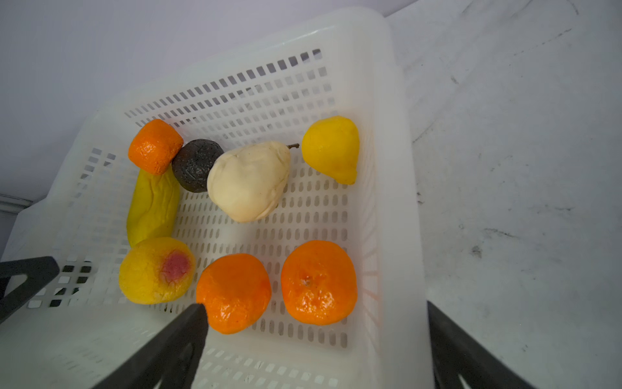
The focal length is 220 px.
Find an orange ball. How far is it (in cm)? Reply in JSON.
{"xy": [318, 276], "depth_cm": 15.1}
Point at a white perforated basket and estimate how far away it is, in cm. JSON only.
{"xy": [320, 70], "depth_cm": 18.9}
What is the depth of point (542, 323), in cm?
14.3
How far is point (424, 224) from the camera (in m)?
0.186
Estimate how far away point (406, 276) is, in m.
0.087
